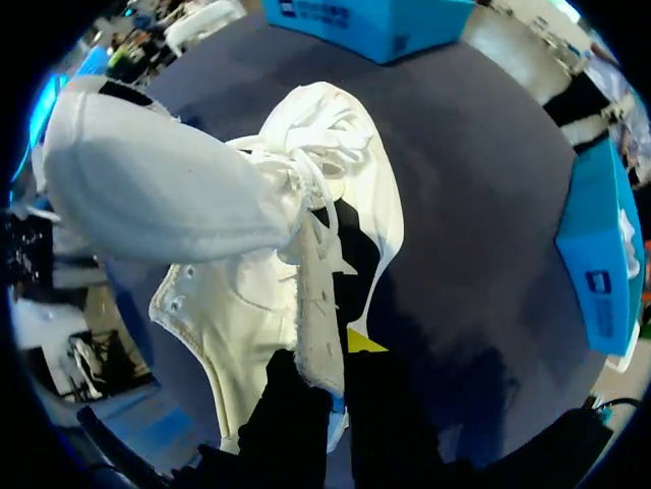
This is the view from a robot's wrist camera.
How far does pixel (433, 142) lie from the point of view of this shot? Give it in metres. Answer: 0.235 m
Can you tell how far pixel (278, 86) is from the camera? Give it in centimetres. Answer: 25.3 cm
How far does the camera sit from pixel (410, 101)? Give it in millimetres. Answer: 242 mm
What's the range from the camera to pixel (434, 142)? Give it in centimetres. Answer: 23.5 cm
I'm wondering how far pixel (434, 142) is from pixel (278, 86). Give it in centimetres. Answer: 25.0 cm
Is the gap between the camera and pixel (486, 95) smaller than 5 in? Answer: No
